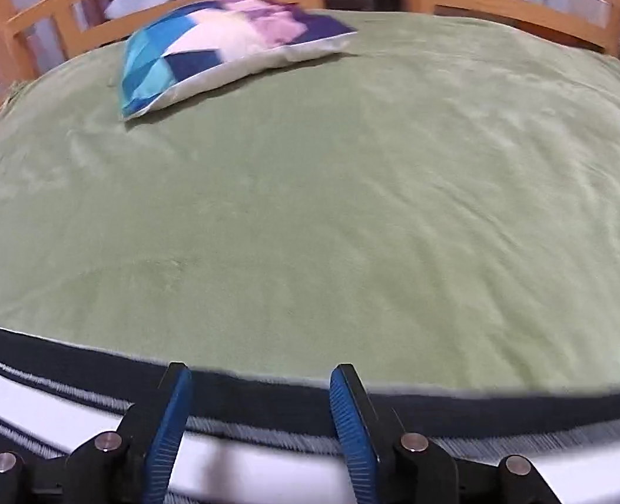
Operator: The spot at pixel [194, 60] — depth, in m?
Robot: Depth: 0.415 meters.
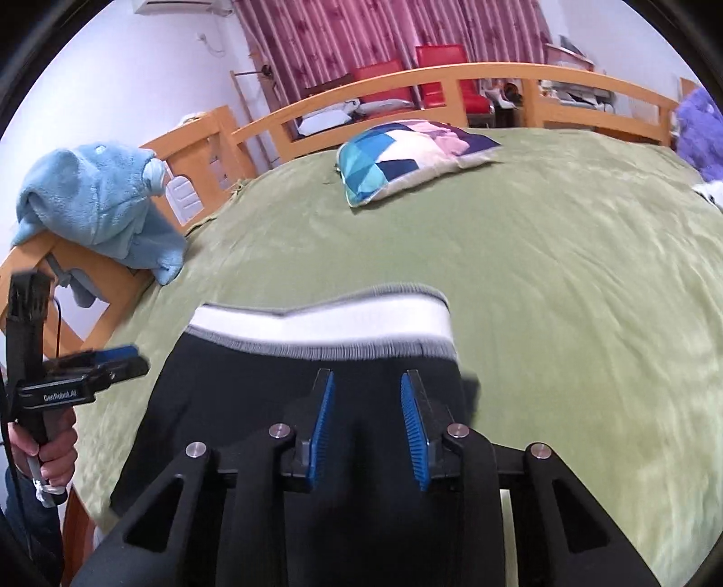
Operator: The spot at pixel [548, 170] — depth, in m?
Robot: Depth: 0.459 meters.
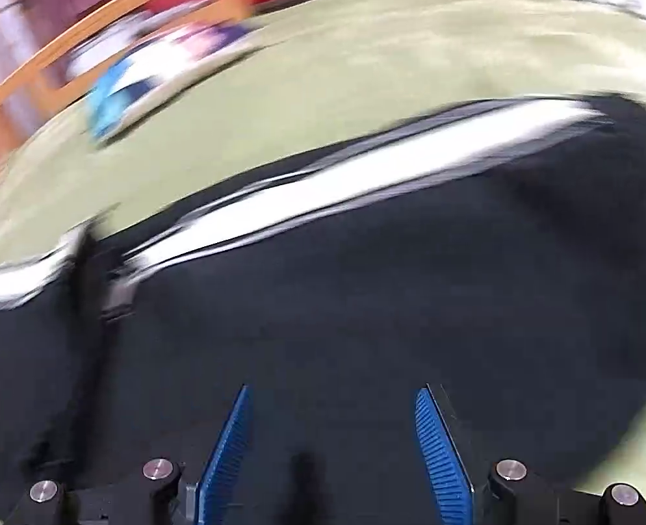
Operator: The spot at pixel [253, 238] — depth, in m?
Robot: Depth: 0.243 meters.
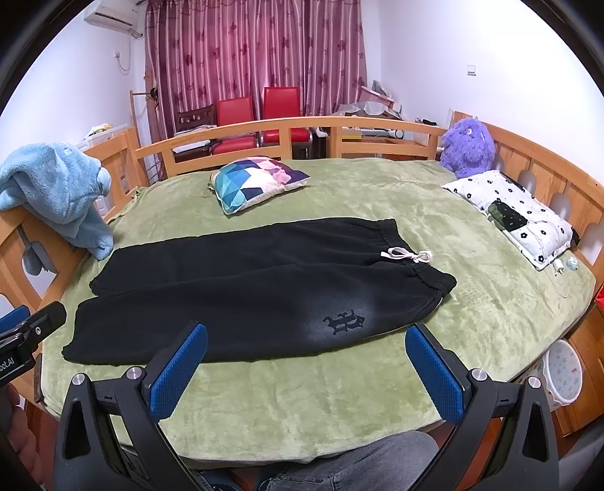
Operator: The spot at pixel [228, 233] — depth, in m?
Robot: Depth: 0.663 meters.
